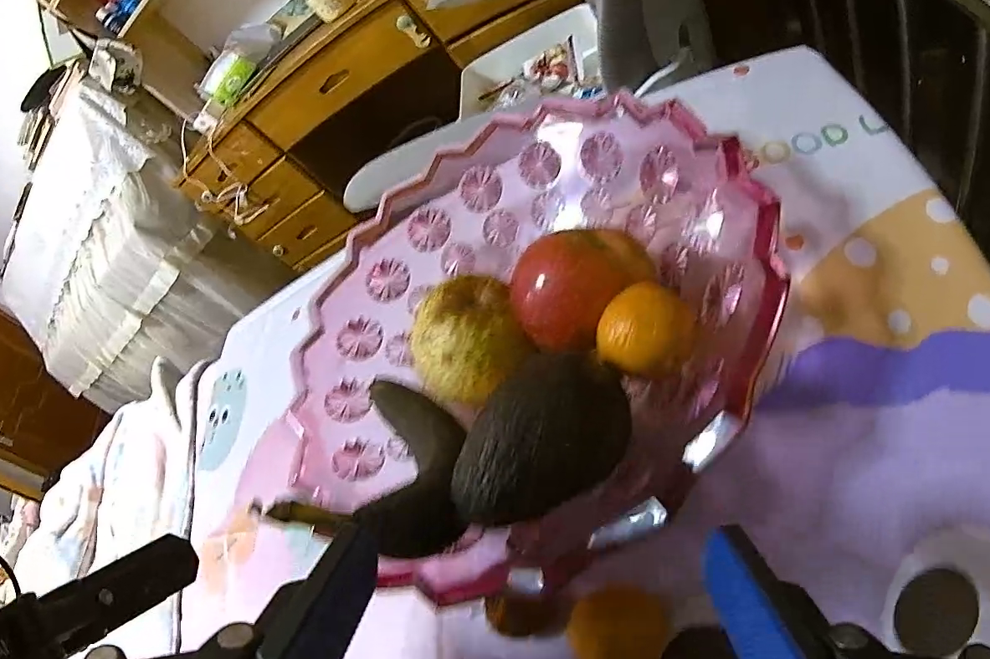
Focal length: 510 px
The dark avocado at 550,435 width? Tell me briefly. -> It measures about 48mm.
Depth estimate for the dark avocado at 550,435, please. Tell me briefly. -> About 176mm from the camera.
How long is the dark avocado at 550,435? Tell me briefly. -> Roughly 77mm at its longest.
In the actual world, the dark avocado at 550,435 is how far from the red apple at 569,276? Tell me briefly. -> My estimate is 78mm.
